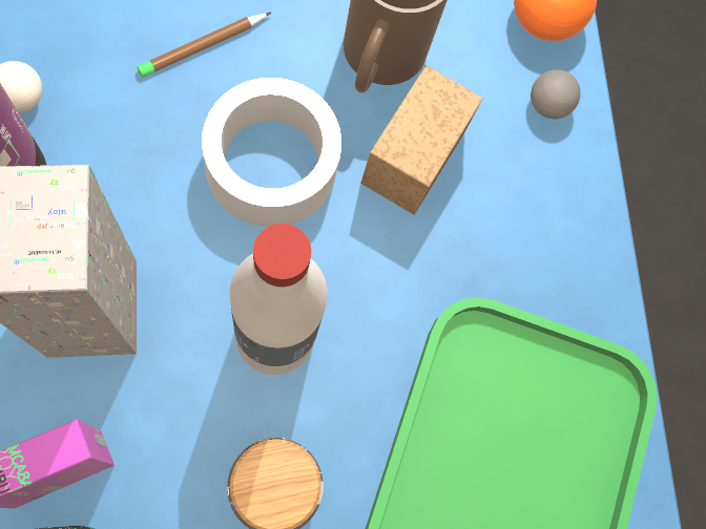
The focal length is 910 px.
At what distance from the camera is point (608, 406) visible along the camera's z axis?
0.70m

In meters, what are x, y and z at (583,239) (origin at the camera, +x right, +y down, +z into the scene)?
(0.186, -0.020, 0.735)

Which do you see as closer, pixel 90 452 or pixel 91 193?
pixel 91 193

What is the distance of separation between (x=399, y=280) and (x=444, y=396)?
0.10m

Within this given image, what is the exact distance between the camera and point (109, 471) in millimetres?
651

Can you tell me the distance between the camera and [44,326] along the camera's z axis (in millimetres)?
564

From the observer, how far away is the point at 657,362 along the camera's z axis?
1.44 metres

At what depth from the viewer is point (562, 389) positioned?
697 millimetres

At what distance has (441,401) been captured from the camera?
68.6cm

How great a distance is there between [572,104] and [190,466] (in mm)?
409

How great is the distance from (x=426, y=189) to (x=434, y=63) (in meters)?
0.15

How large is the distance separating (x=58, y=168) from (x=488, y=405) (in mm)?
363

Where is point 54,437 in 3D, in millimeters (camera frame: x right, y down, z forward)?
(-186, 108, 563)

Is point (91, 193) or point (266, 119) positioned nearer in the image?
point (91, 193)

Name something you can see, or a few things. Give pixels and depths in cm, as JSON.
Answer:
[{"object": "jar", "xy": [274, 485], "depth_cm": 56.7}, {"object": "box", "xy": [49, 259], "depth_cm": 48.3}]

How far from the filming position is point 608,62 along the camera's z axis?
1570 mm

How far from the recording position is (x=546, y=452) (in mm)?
683

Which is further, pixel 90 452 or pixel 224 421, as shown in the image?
pixel 224 421
